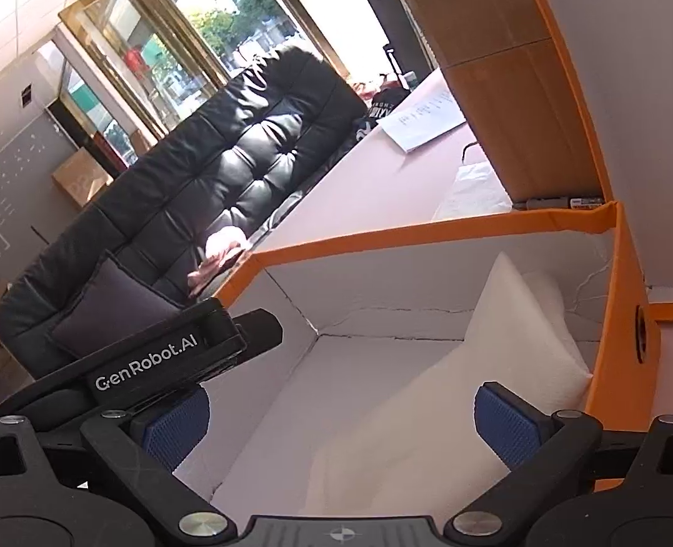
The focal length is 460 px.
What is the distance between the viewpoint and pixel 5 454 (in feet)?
0.226

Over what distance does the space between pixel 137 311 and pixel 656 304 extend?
1.531 meters

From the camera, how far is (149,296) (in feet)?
4.993

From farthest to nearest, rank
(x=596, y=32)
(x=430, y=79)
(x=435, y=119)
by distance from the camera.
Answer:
(x=430, y=79) > (x=435, y=119) > (x=596, y=32)

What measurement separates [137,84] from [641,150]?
4143mm

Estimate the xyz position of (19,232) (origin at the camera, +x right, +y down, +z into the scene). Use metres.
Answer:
(-3.481, -0.454, 4.279)

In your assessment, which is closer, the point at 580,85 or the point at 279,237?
the point at 580,85

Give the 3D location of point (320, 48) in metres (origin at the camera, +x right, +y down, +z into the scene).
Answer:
(-0.098, -1.389, 2.659)

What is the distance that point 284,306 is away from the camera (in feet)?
1.356

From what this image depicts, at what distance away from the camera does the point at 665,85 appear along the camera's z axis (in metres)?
0.190

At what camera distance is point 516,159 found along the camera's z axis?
14.19 inches

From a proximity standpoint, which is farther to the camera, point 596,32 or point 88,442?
point 596,32

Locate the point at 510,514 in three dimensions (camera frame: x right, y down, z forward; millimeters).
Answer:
(25, 35, 59)

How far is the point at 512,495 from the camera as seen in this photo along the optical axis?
6.3cm

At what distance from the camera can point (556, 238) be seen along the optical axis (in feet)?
0.751

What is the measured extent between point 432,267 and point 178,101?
3.889 m

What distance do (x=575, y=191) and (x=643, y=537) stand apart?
35.6 centimetres

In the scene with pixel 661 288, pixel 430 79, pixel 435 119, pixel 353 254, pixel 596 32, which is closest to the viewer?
pixel 596 32

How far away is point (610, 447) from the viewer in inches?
3.01

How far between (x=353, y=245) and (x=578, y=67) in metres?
0.193

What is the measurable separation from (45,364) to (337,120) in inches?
62.06

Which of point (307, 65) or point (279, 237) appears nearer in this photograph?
point (279, 237)

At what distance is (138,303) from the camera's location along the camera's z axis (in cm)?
149.8
